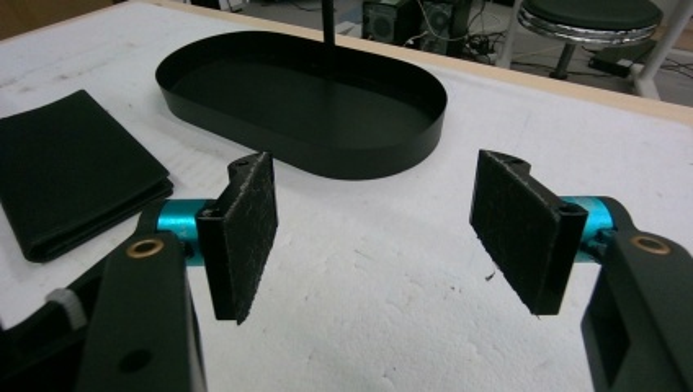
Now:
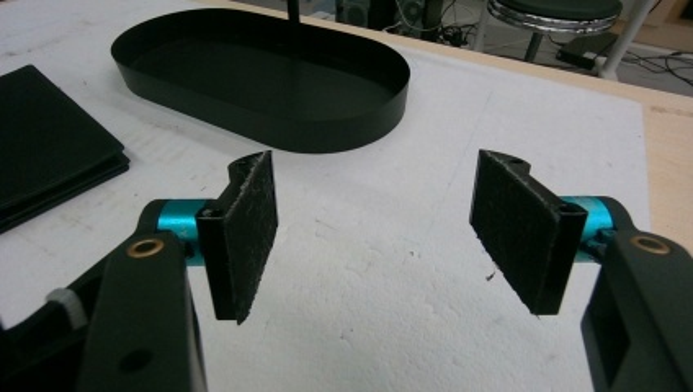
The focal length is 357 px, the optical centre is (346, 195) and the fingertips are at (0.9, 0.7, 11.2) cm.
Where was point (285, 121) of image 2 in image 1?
[323, 148]
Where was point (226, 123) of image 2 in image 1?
[263, 147]
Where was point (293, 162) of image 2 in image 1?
[331, 189]
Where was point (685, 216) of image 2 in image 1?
out of view
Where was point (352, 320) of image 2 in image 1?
[394, 359]
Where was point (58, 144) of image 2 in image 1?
[108, 169]
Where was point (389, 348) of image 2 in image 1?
[433, 389]
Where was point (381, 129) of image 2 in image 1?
[418, 155]
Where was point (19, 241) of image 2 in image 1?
[74, 266]
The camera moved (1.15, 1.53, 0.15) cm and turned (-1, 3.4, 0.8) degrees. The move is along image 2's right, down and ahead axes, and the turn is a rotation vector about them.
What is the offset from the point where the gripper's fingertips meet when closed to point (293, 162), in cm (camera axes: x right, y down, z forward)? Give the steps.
In image 1: (331, 189)
Lens distortion: small
Without the rotation = (331, 189) rotated by (1, -3.4, -0.8) degrees = (310, 183)
Disparity in y = 183 - 162 = 21 px
Pixels from centre = 183 - 195 = -12 px
Depth = (focal length * move down - pixels from centre * move ahead) / disparity = (357 * 1.53 - (-12) * 0.15) / 21 = (546.21 - (-1.8)) / 21 = 548.01 / 21 = 26.1 cm
Right of the camera = (x - centre x) * depth / focal length = (293 - 346) * 26.1 / 357 = -3.9 cm
Down from the camera = (y - centre y) * depth / focal length = (162 - 195) * 26.1 / 357 = -2.4 cm
From the fingertips = (right, down, depth) - fingertips = (-3.9, -2.4, 26.1) - (0.9, 0.7, 11.2) = (-4.8, -3.1, 14.9) cm
Is that point where the fingertips would close? no
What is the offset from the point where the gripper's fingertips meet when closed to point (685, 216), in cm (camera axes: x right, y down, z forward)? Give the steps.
In image 1: out of view, so can't triangulate
Depth by eye ≈ 22.8 cm
Right of the camera ≈ 21.9 cm
Down from the camera ≈ 1.4 cm
From the fingertips = (right, down, depth) - fingertips = (21.9, 1.4, 22.8) - (0.9, 0.7, 11.2) = (21.0, 0.7, 11.6) cm
Is that point where the fingertips would close? no
